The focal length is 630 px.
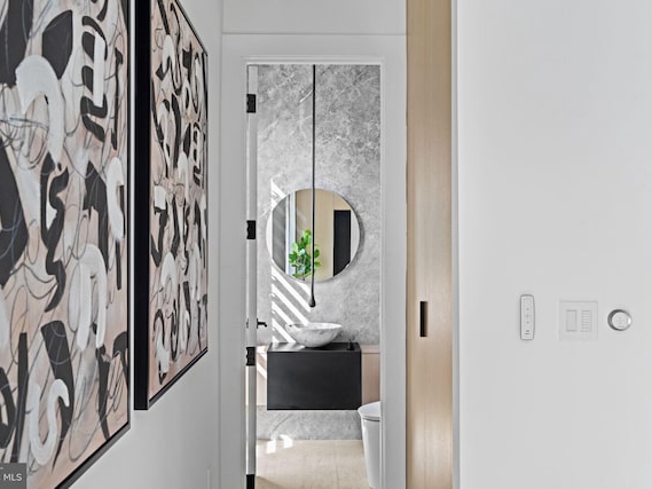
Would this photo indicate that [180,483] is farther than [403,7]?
No

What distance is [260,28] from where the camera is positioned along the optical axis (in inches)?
122

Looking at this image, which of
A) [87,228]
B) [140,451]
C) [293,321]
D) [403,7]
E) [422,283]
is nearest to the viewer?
[87,228]

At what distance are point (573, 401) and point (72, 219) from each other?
153 cm

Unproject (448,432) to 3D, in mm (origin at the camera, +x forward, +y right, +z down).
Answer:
(1919, 372, 570)

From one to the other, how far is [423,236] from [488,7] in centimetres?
89

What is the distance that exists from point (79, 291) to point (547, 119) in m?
1.49

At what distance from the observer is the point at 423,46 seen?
246 centimetres

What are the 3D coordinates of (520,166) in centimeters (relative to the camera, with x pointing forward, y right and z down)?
(193, 59, -24)

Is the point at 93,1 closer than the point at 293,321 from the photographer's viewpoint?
Yes

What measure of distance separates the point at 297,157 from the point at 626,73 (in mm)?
2851

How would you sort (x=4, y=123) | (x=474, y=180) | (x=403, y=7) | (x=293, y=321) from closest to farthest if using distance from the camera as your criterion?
1. (x=4, y=123)
2. (x=474, y=180)
3. (x=403, y=7)
4. (x=293, y=321)

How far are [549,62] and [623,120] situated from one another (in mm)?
289

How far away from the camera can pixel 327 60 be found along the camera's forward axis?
311cm

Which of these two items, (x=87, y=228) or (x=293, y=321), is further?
(x=293, y=321)

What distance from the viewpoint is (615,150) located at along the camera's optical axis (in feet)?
6.36

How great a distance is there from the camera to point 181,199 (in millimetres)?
1957

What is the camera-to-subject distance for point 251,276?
124 inches

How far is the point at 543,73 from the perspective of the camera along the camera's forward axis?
6.37ft

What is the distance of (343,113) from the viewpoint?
14.9 feet

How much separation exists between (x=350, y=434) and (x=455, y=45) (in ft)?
11.0

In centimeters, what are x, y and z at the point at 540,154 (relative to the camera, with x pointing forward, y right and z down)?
(194, 65, -28)

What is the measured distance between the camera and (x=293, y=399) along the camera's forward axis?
164 inches
